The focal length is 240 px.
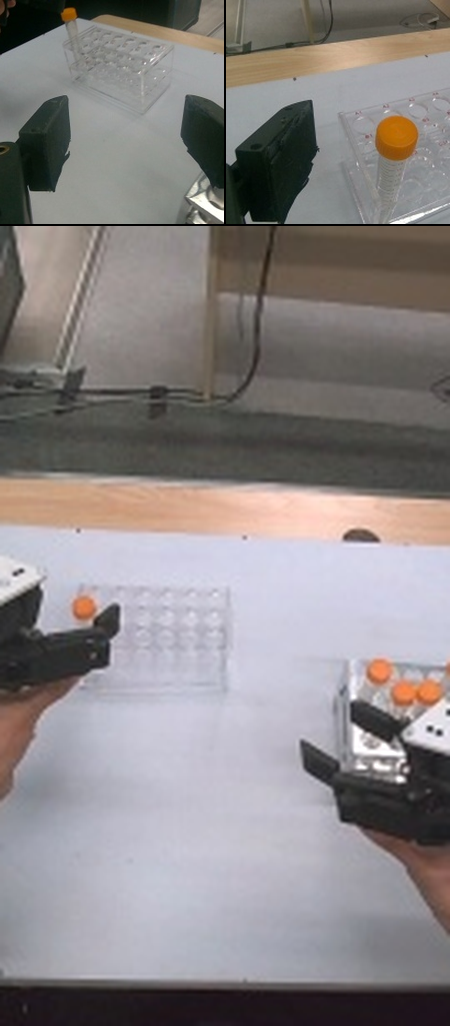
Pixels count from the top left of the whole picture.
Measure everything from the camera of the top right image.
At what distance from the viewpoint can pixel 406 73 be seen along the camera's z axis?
33.2 centimetres

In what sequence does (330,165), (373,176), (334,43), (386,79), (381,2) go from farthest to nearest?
(381,2)
(334,43)
(386,79)
(330,165)
(373,176)

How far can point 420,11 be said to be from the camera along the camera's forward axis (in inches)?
77.92

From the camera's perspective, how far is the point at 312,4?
2007mm

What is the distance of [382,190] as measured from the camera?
14.6cm

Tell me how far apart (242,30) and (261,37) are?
18.4 centimetres

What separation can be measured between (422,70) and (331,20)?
1.643 m

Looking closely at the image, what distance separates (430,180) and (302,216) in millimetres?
116

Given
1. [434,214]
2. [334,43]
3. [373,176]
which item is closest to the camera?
[373,176]

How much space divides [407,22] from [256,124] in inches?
72.38

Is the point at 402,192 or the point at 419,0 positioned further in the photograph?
the point at 419,0

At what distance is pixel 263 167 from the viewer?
70 millimetres

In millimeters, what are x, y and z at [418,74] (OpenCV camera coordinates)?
(116, -55, 328)

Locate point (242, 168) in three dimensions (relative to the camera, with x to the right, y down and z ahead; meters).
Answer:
(-0.026, 0.016, 0.073)

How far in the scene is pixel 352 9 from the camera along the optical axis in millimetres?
2010

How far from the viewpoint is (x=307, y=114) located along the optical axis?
92 millimetres

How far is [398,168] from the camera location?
0.399 feet

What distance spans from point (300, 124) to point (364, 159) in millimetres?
88

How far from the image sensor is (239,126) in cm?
28.3

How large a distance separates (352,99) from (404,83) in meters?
0.076

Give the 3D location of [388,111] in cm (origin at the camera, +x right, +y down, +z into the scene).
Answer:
(4.2, 0.0, 19.2)

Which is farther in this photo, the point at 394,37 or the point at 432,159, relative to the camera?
the point at 394,37

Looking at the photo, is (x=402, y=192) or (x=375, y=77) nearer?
(x=402, y=192)
